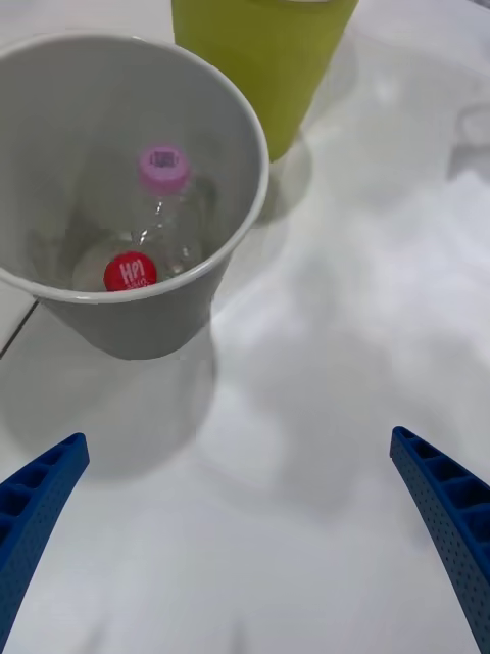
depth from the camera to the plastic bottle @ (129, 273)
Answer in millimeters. 353mm.
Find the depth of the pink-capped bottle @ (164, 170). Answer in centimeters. 35.5cm.
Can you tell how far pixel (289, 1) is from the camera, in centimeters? 32.1cm.
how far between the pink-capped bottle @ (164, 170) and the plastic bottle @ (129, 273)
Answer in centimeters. 9.7cm.
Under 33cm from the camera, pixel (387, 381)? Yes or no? No.
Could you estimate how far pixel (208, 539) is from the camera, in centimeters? 38.8cm.
